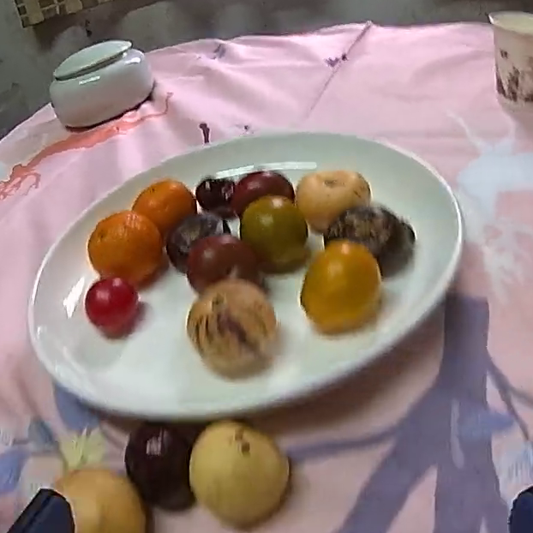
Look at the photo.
which direction does the oval white glazed plate @ (152, 374) need to be dragged to reach the pale yellow fruit @ (237, 470), right or left?
A) right
B) left
Answer: A) right
Quick one: in the image, is the large matte yellow fruit @ (109, 512) down or up from the oval white glazed plate @ (152, 374)?
A) up
B) down
Answer: B) down
Quick one: the pale yellow fruit @ (237, 470) narrower than 3 cm?
A) Yes
B) No
Answer: B) No
What vertical direction in the picture is the oval white glazed plate @ (152, 374) from the pale yellow fruit @ (237, 470), up or down?
A) down
B) up
Answer: B) up
Is the large matte yellow fruit @ (109, 512) on the right-hand or left-hand side of the pale yellow fruit @ (237, 470) in this picture?
A) right
B) left
Answer: B) left
